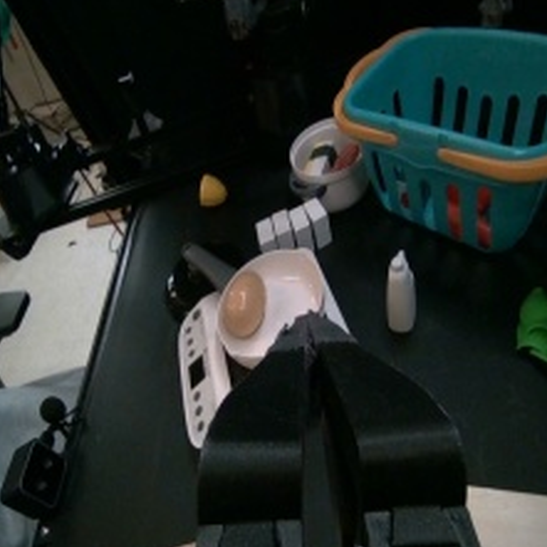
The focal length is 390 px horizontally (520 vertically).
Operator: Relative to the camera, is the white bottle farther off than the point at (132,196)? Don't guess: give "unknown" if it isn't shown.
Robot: Nope
